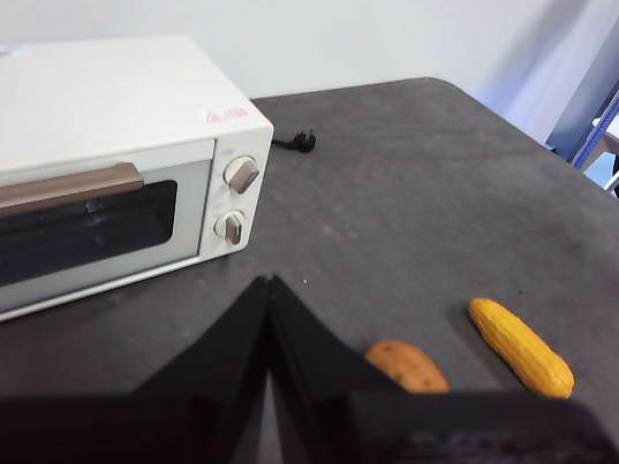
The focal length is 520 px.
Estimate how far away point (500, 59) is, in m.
1.284
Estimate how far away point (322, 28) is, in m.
0.957
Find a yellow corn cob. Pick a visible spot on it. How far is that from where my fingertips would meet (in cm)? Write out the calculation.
Where the fingertips would meet: pixel (271, 313), depth ≈ 12.3 cm
Yellow corn cob: pixel (533, 360), depth ≈ 55.7 cm
Ahead = object depth - fingertip depth = 55.7 - 12.3 = 43.4 cm
Right of the fingertips ≈ 28.1 cm
Down from the fingertips ≈ 15.4 cm
Straight-line distance = sqrt(ahead^2 + right^2 + down^2) = sqrt(43.4^2 + 28.1^2 + 15.4^2) = 53.9 cm
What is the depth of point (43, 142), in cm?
42.9
